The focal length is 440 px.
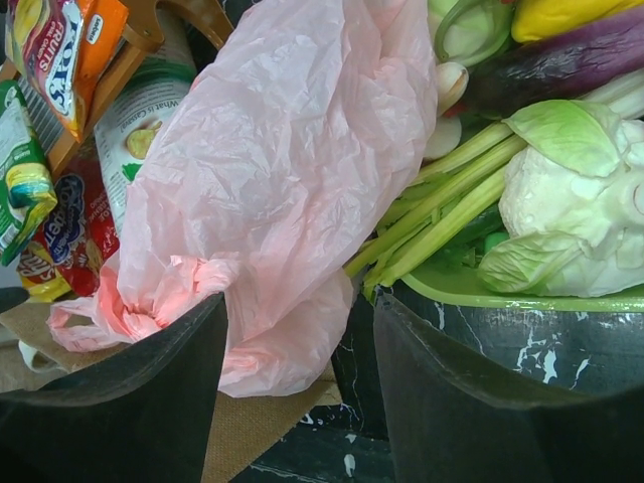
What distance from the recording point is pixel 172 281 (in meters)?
0.221

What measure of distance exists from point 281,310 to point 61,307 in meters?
0.197

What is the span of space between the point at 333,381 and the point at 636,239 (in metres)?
0.311

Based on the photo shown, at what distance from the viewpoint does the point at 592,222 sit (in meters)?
0.252

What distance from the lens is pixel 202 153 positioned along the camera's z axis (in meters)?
0.222

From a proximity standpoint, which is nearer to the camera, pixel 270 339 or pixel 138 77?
pixel 270 339

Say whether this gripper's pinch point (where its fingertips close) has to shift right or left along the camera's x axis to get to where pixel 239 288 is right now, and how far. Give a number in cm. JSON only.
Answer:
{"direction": "left", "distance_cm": 3.0}

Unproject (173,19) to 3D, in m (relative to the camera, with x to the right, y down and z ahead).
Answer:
(-0.163, -0.243, 0.472)

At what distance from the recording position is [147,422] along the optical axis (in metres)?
0.073

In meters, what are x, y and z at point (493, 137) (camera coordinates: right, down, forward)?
(0.126, -0.077, 0.327)

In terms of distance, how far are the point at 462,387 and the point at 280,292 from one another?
142mm

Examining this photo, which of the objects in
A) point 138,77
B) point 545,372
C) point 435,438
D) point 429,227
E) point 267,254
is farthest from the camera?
point 138,77

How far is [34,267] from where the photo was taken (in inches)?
24.49

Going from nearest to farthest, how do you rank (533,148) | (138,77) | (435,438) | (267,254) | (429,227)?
(435,438) < (267,254) < (533,148) < (429,227) < (138,77)

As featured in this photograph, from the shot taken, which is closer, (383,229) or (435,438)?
(435,438)

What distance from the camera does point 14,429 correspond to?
0.044m

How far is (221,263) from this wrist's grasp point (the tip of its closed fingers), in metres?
0.070

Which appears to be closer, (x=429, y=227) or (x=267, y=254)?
(x=267, y=254)

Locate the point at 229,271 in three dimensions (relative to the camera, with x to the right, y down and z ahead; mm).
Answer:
(-42, 14, 198)

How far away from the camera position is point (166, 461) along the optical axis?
83mm

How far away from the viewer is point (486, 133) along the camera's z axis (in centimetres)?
33.0

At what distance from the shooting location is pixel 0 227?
17.75 inches

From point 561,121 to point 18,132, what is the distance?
0.481 metres

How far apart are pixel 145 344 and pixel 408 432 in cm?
6.3

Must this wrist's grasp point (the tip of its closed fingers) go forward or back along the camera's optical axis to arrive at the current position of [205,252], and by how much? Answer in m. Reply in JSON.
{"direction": "forward", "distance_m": 0.067}

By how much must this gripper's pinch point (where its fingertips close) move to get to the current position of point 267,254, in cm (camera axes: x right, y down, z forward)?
(-1.9, -1.4, 6.3)

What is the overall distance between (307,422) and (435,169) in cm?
33.0
